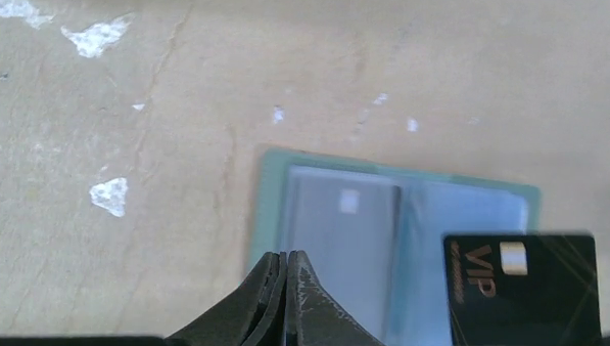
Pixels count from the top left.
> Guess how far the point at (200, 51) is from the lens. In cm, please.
Roughly 20.6 centimetres from the viewpoint.
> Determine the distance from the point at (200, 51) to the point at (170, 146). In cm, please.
Approximately 4.6 centimetres.
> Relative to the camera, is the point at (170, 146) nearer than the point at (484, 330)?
no
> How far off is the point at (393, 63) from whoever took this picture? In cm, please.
Roughly 22.9 centimetres.
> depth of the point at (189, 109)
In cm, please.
Looks like 20.5 centimetres.
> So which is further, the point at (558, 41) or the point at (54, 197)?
The more distant is the point at (558, 41).
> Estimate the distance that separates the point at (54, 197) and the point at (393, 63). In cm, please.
Around 17.3 centimetres, point to point.
